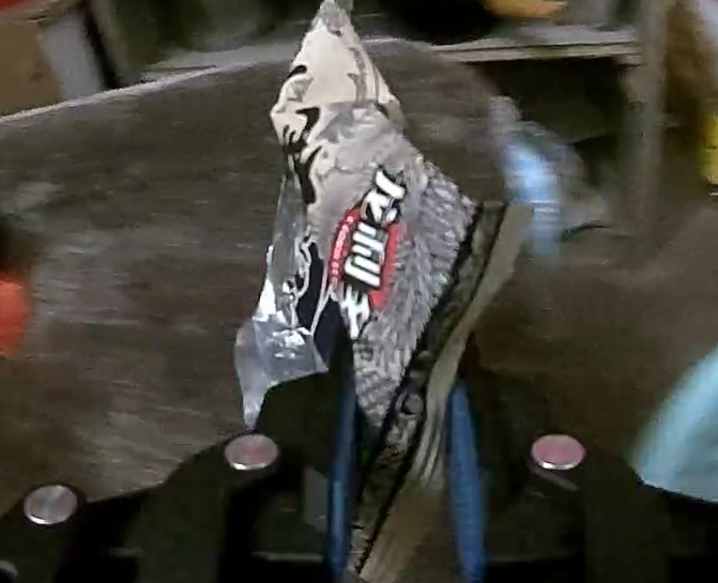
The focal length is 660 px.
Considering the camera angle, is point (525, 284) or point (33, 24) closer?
point (525, 284)

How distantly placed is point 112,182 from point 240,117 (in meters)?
0.098

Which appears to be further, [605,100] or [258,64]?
[605,100]

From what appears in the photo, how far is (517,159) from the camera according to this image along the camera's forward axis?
0.489 meters

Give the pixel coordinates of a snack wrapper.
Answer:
[365, 244]

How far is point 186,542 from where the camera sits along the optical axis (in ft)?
0.221

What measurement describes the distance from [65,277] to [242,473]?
0.306m

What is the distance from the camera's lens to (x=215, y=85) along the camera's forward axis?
0.474m

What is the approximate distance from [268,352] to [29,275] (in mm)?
260

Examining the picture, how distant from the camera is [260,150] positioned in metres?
0.400

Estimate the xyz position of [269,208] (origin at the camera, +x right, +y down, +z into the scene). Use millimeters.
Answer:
(-49, -45, 355)

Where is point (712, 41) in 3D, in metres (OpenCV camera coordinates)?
(0.598, -0.400, 0.934)

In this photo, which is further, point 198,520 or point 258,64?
point 258,64

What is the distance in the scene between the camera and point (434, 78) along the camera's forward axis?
434mm

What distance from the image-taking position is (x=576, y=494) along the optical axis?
0.074 meters

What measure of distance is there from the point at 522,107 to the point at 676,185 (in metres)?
0.322

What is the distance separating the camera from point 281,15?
0.930 m

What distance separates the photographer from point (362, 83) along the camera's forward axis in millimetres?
134
